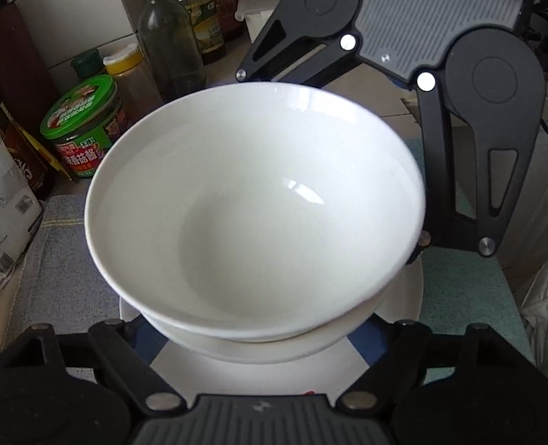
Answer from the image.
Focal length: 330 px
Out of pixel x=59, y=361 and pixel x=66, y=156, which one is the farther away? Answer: pixel x=66, y=156
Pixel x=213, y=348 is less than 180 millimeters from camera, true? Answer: yes
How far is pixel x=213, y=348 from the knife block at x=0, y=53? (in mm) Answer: approx. 421 millimeters
